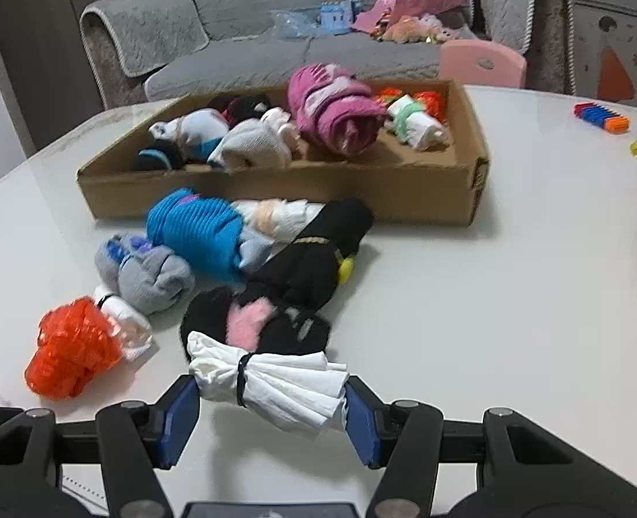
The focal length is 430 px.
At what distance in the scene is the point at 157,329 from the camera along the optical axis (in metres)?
0.232

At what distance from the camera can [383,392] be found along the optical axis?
185mm

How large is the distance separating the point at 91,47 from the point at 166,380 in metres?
1.576

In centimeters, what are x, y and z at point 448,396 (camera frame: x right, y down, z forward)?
(5.9, 6.0, 17.9)

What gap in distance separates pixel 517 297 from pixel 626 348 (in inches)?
2.80

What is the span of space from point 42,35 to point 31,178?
2.037 meters

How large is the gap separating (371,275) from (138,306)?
13.5 cm

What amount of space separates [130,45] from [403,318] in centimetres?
149.2

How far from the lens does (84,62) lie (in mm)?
1895

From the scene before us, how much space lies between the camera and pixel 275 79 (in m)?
1.236

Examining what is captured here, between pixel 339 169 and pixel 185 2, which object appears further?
pixel 185 2

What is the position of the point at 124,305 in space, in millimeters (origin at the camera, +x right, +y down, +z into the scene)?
(-107, 25, 221)

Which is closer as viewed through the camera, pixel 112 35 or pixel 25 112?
pixel 112 35

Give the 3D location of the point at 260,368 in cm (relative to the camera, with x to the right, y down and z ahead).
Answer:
(-1.8, 3.5, 13.4)

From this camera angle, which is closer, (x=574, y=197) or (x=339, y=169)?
(x=339, y=169)

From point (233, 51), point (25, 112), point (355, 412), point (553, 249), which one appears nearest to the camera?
point (355, 412)

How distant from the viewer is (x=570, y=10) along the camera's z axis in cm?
88.1

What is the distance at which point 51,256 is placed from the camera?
1.050 ft

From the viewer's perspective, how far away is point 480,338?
203mm

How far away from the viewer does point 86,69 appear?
75.60 inches

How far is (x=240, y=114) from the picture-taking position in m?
0.427

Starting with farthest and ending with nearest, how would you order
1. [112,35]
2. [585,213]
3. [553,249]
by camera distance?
[112,35] → [585,213] → [553,249]

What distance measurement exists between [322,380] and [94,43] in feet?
5.357
